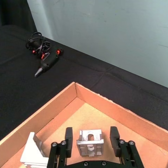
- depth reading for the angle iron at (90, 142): 173 millimeters
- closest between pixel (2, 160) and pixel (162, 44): Pixel (2, 160)
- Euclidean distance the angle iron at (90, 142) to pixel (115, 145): 39 millimeters
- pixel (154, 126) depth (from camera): 194 millimeters
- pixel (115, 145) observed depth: 143 millimeters
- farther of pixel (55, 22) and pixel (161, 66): Pixel (55, 22)
